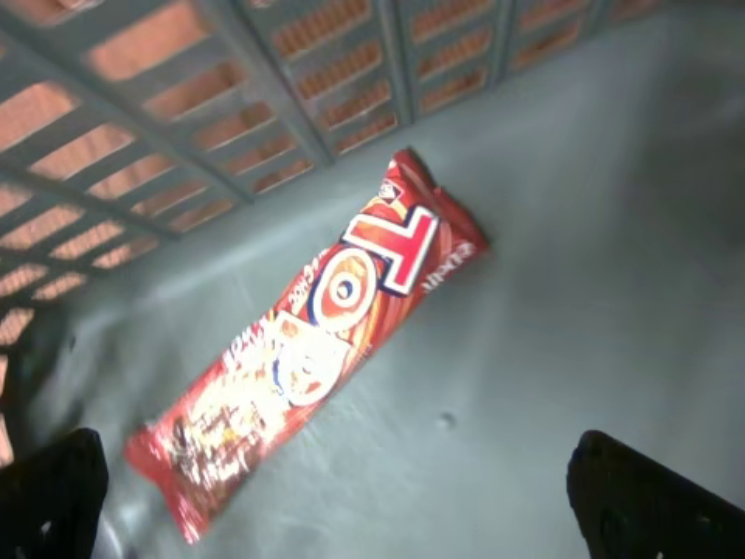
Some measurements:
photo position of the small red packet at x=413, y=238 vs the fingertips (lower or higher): Higher.
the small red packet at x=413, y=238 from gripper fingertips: 13 centimeters.
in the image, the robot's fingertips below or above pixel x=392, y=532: Above.
